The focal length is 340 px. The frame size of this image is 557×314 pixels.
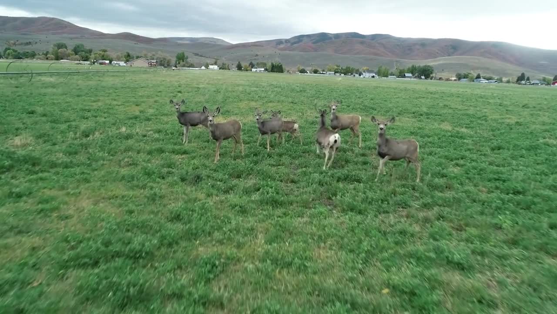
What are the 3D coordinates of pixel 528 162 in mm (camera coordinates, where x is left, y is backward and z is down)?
(-8703, -11773, 189)

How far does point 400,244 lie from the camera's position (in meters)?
6.08

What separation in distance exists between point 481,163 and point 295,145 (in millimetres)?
6582

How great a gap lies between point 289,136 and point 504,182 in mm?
8426

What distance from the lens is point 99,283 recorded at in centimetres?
457

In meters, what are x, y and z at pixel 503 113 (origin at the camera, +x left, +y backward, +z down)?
(-17.18, -25.86, -3.31)

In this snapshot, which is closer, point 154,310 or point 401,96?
point 154,310

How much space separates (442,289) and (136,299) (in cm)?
412

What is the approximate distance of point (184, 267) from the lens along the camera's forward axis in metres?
5.13

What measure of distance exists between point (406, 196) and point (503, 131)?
1299cm

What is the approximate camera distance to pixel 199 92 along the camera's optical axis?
3225 centimetres

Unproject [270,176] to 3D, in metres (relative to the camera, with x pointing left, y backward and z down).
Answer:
(0.24, -9.70, 0.57)

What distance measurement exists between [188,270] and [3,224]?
3.87 meters

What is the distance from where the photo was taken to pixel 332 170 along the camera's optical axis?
10.4 metres

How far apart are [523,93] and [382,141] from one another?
2345 inches

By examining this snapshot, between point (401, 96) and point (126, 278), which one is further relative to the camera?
point (401, 96)

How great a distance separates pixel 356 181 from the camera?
9625 millimetres

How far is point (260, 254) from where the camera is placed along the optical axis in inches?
218

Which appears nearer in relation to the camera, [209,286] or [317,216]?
[209,286]

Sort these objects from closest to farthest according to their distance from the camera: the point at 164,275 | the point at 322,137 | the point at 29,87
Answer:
the point at 164,275
the point at 322,137
the point at 29,87

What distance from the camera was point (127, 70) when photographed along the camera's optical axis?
72.1 meters

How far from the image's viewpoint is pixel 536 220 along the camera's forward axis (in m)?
7.07

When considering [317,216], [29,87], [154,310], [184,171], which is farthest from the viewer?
[29,87]
